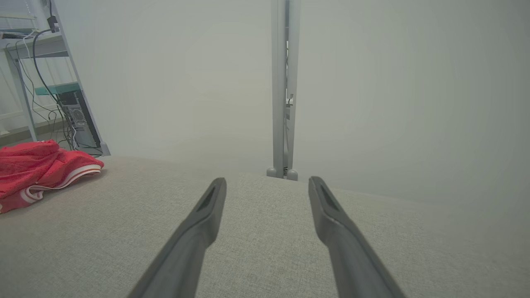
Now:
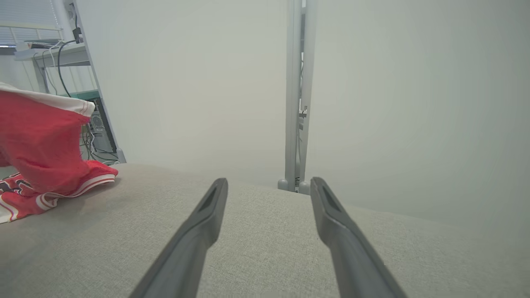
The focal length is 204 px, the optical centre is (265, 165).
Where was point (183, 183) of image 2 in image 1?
[171, 173]
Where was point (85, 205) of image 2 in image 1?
[71, 196]
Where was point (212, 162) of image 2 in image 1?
[200, 152]
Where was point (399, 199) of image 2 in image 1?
[383, 183]
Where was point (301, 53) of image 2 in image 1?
[286, 41]
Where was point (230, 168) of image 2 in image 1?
[218, 158]
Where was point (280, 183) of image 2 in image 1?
[268, 171]
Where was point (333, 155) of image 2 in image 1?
[319, 142]
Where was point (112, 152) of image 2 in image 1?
[96, 147]
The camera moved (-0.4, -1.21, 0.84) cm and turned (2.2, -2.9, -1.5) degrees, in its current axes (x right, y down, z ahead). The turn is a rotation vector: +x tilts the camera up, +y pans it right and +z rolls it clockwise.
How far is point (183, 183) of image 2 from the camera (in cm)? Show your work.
In image 1: (171, 173)
Lens distortion: small
Corrected for the turn = (171, 173) rotated by (-2.2, 2.9, 1.5) degrees = (183, 178)
Disparity in y = 178 − 183 = -5 px, too small to triangulate
Depth by eye ≈ 47.1 cm
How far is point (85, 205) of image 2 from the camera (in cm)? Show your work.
In image 1: (71, 196)
Lens distortion: too large to triangulate
Depth by eye ≈ 38.8 cm
